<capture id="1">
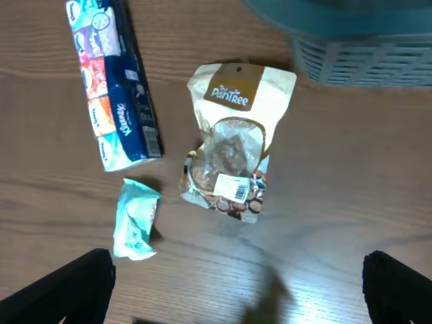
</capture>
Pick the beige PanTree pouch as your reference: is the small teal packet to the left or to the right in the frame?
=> left
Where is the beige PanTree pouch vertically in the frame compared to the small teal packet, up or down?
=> up
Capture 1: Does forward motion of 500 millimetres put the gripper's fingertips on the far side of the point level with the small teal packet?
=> yes
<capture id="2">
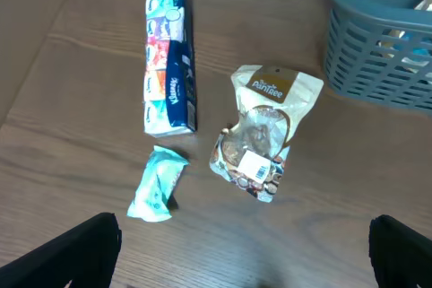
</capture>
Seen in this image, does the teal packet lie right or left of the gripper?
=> left
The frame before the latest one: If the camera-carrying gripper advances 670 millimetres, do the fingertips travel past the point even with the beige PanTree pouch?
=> yes
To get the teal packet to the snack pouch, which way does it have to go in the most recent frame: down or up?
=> up
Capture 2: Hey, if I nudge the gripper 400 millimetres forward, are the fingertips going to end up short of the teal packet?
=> no
